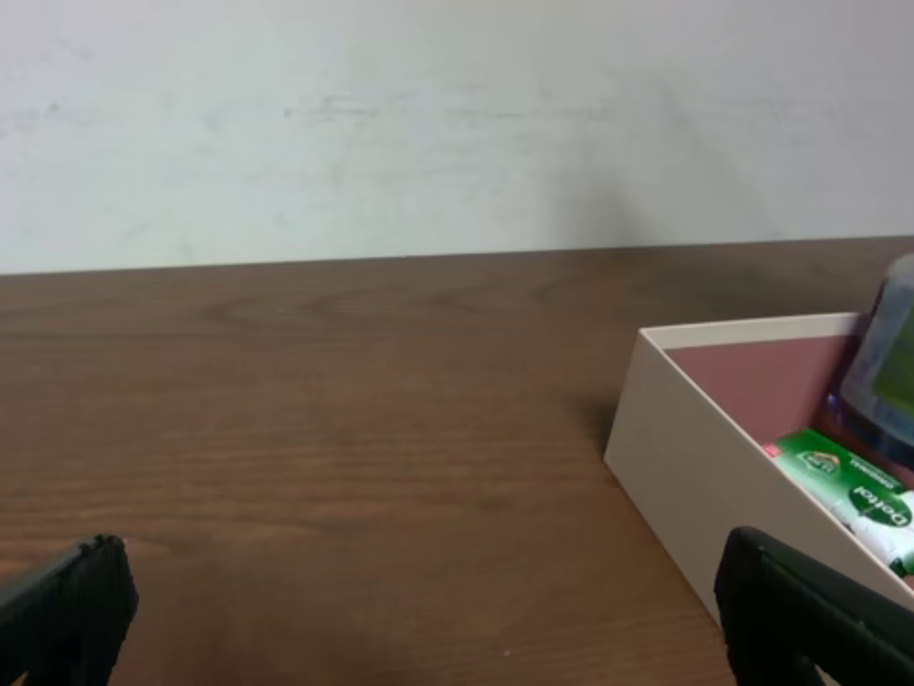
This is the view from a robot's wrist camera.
From the jaws, how far left or right is the green soap packet at 903,526 (millimetres)? Format: JSON Use signs: + is right. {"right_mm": 230}
At what distance from the camera does the green soap packet at 903,526 appear (millimetres)? Format: JSON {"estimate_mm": 285}
